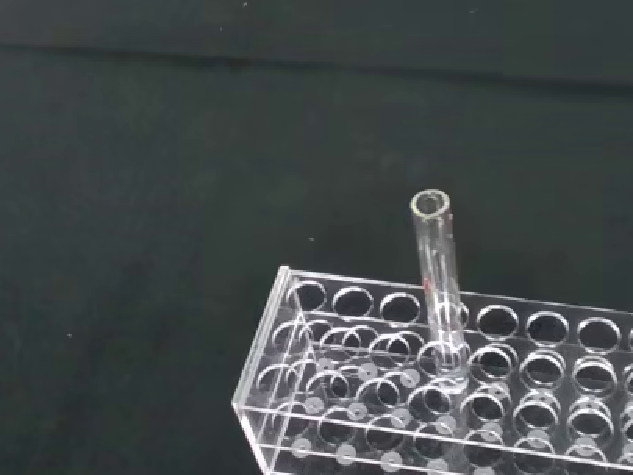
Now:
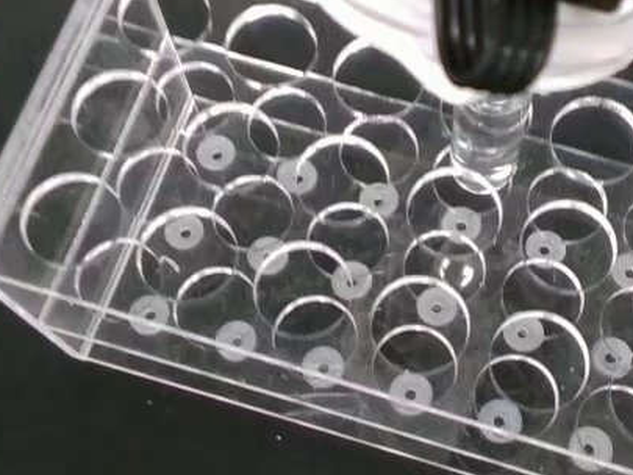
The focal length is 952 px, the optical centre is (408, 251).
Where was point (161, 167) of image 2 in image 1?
[301, 371]
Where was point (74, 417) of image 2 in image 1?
out of view
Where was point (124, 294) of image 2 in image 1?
[288, 438]
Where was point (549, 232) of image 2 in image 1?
[497, 381]
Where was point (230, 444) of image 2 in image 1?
out of view
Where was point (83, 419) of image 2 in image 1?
out of view
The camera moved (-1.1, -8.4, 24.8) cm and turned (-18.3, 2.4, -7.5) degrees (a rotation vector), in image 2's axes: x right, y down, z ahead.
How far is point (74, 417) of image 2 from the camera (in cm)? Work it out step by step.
In image 1: out of view, so can't triangulate
Depth ≈ 24.5 cm
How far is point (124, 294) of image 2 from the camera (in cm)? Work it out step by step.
In image 1: (288, 438)
Lens distortion: small
Corrected for the turn = (288, 438) rotated by (18.3, -2.4, 7.5) degrees = (245, 112)
Disparity in y = 112 − 294 = -182 px
Pixels from centre = 112 − 251 = -139 px
Depth = (focal length × move down − pixels from centre × move ahead) / disparity = (952 × (-8.4) − (-139) × 24.8) / (-182) = (-7996.8 − (-3447.2)) / (-182) = -4549.6 / (-182) = 25.0 cm
